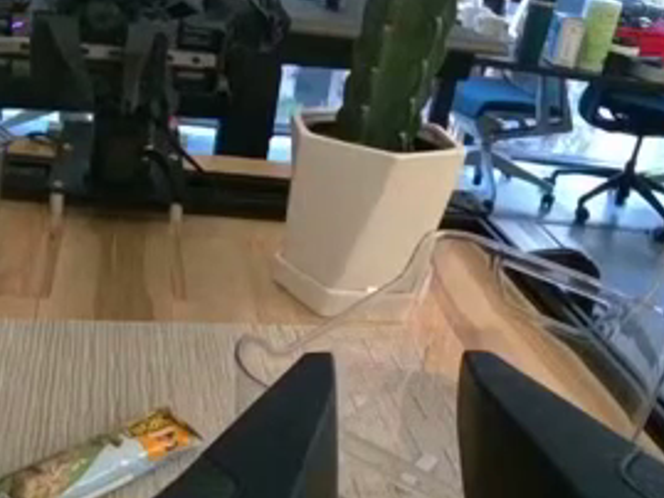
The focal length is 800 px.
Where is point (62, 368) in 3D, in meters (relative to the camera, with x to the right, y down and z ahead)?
(-0.171, 0.076, 0.508)

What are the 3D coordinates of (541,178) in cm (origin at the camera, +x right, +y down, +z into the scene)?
(97.3, -32.8, 375.6)

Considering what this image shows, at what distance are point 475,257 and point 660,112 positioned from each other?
2.60m

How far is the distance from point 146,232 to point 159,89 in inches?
6.16

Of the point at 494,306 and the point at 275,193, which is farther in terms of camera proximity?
the point at 275,193

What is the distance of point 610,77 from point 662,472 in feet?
8.73

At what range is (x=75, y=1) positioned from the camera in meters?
0.57

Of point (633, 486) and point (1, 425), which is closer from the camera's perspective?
point (633, 486)

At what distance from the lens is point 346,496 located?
44.4 centimetres

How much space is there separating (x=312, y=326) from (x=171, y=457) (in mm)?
192

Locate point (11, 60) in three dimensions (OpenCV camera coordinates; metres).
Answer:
(-0.228, -0.134, 0.565)

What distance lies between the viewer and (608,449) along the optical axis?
0.245 ft

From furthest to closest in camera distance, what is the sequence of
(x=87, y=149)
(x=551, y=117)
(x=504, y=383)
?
(x=551, y=117)
(x=87, y=149)
(x=504, y=383)

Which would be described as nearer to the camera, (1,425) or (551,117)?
(1,425)

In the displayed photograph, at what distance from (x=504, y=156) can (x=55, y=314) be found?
133.54 inches

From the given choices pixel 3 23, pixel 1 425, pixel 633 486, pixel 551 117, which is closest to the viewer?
pixel 633 486

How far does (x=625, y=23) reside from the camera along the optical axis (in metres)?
2.66

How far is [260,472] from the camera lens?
0.07m

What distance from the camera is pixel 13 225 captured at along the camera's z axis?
682 mm

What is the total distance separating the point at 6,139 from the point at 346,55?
19.19 inches

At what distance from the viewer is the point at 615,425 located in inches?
21.96

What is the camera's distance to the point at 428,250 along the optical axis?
0.62 metres

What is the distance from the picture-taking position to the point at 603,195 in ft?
12.63
